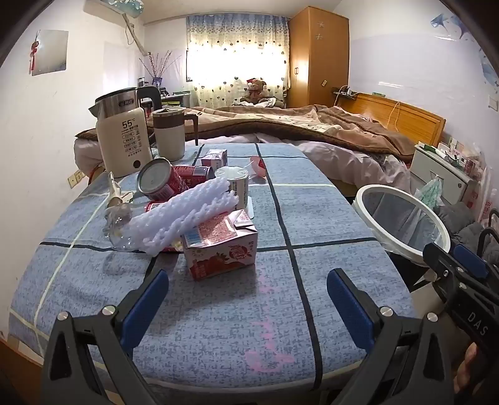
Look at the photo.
Q1. Judging by the image, how wide do you think the pink carton @ (222, 245) is, in metres? Tell me briefly.
A1. About 0.069 m across.

